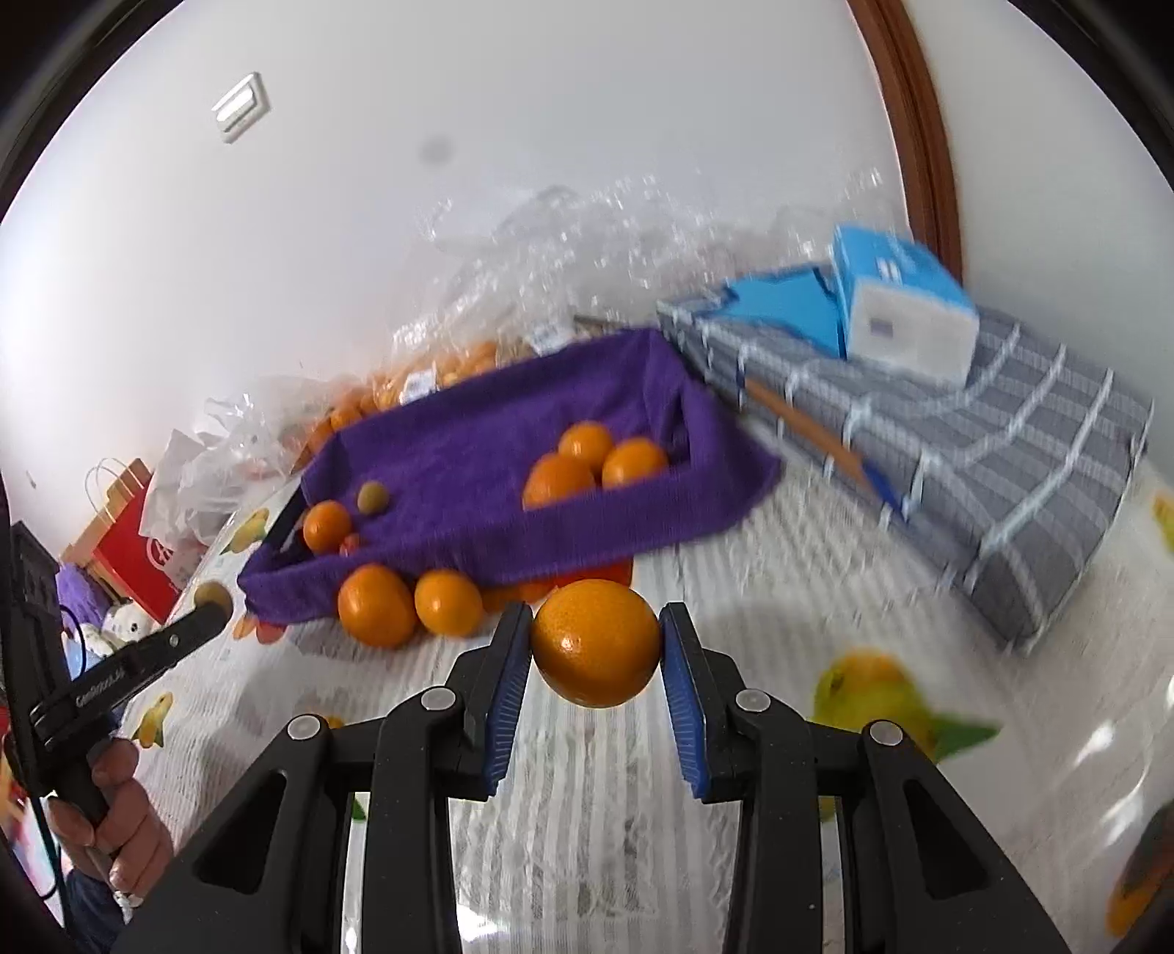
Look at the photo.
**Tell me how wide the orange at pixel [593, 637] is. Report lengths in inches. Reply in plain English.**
To grasp the orange at pixel [593, 637], the gripper must open about 1.3in.

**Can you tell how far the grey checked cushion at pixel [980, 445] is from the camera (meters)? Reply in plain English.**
The grey checked cushion at pixel [980, 445] has a depth from the camera of 0.165m.

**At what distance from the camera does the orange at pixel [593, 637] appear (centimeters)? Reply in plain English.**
The orange at pixel [593, 637] appears at a camera distance of 10.5cm.

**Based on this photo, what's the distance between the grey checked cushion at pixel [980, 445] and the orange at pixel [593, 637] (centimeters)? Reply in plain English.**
The segment joining the grey checked cushion at pixel [980, 445] and the orange at pixel [593, 637] has a length of 21.2cm.

